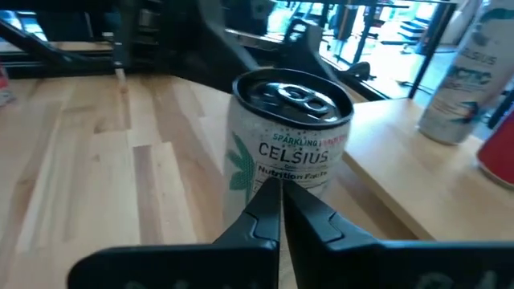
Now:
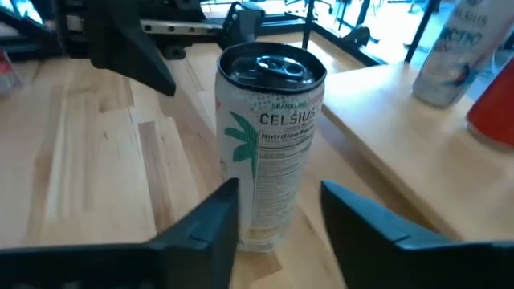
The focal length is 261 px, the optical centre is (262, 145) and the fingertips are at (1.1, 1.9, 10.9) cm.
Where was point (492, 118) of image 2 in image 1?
[504, 159]
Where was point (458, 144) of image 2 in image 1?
[470, 184]
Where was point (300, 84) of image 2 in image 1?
[320, 121]
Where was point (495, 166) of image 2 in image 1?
[511, 209]
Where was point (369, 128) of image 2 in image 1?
[378, 164]
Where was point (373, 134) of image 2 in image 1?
[383, 170]
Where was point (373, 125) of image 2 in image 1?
[382, 160]
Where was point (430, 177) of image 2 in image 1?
[444, 218]
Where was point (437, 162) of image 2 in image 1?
[450, 202]
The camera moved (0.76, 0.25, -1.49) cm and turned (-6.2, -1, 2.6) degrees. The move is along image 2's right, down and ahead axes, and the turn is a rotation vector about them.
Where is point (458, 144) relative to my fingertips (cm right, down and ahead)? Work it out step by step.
Same point in image 1: (470, 184)
Lens distortion: small
With the camera's turn undone = (470, 184) rotated by (6.2, 1, -2.6) degrees = (477, 146)
Shift in x = 477 - 458 = 19 px
Pixels from centre = 477 - 262 = 215 px
Depth = (focal length * move right - pixels from centre * move ahead) / shift = (261 * 0.76 - 215 * (-1.49)) / 19 = (198.36 - (-320.35)) / 19 = 518.71 / 19 = 27.3 cm
Right of the camera: about 20.8 cm
Down from the camera: about 0.0 cm
From the fingertips = (right, down, depth) - fingertips = (20.8, 0.0, 27.3) - (1.1, 1.9, 10.9) = (19.7, -1.9, 16.4) cm
Between the fingers? no
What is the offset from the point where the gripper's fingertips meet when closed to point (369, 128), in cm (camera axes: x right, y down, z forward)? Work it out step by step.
Same point in image 1: (378, 164)
Lens distortion: small
With the camera's turn undone = (378, 164) rotated by (6.2, 1, -2.6) degrees = (383, 130)
Shift in x = 383 - 369 = 14 px
Pixels from centre = 383 - 262 = 121 px
Depth = (focal length * move right - pixels from centre * move ahead) / shift = (261 * 0.76 - 121 * (-1.49)) / 14 = (198.36 - (-180.29)) / 14 = 378.65 / 14 = 27.0 cm
Right of the camera = (x - centre x) * depth / focal length = (369 - 262) * 27.0 / 261 = 11.1 cm
Down from the camera = (y - centre y) * depth / focal length = (128 - 145) * 27.0 / 261 = -1.8 cm
From the fingertips = (right, down, depth) - fingertips = (11.1, -1.8, 27.0) - (1.1, 1.9, 10.9) = (10.0, -3.7, 16.1) cm
Between the fingers? no
